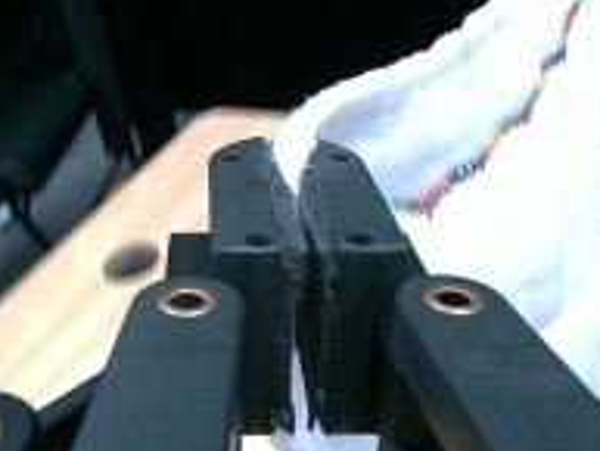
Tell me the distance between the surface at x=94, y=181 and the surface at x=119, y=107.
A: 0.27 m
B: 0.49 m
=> B
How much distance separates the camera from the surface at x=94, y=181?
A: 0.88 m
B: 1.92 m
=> B
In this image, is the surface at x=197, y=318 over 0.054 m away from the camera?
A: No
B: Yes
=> B
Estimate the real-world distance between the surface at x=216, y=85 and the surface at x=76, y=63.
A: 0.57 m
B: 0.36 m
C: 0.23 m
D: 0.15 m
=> B
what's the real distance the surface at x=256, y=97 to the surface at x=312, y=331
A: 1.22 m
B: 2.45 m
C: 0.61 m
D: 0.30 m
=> A
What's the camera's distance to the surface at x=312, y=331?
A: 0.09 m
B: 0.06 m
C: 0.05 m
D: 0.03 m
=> A
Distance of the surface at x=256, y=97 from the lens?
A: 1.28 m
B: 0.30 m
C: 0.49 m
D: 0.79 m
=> A
